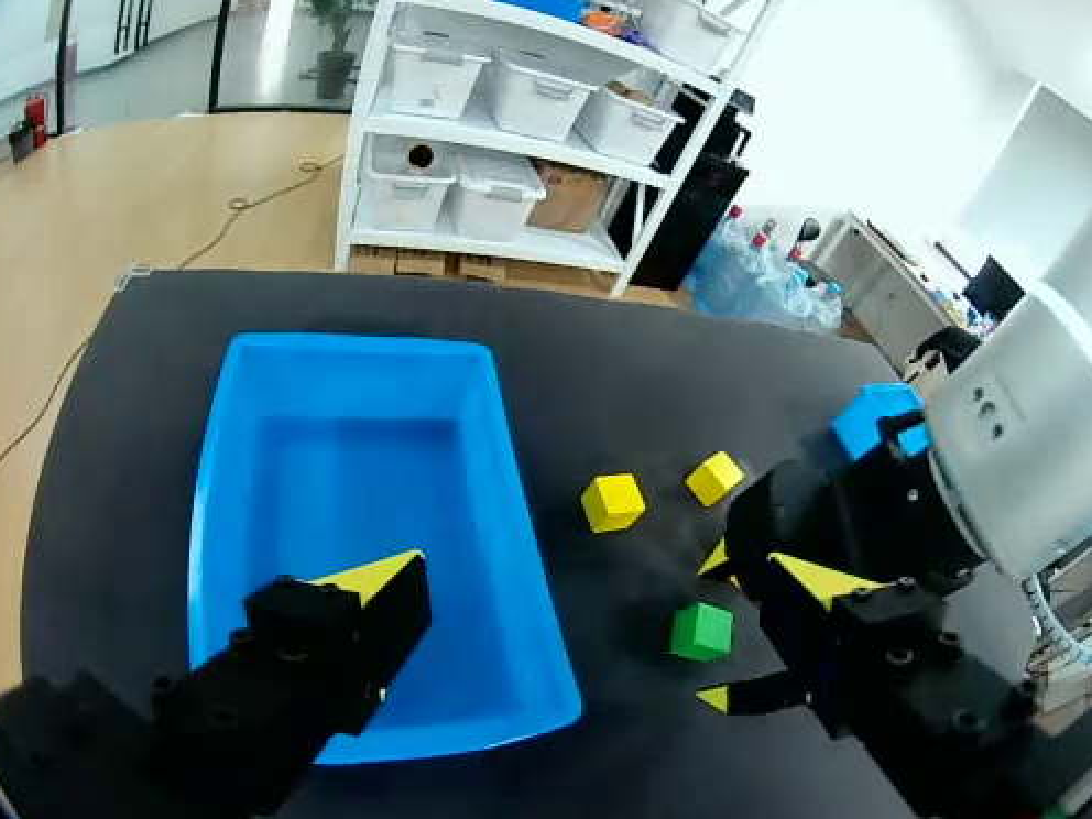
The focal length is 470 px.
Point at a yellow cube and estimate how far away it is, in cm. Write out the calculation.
Location: (613, 503)
Edges: (586, 511), (640, 491)
Apparent size = sqrt((640 - 586)**2 + (511 - 491)**2) = 58 px
Actual size ~ 4.0 cm
Distance from the camera = focal length * actual size / apparent size = 470 * 4.0 / 58 = 32.4 cm
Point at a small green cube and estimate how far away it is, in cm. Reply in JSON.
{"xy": [701, 635], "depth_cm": 25.9}
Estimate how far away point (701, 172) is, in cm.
166.2
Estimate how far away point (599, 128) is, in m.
1.344
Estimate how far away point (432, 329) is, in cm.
38.3
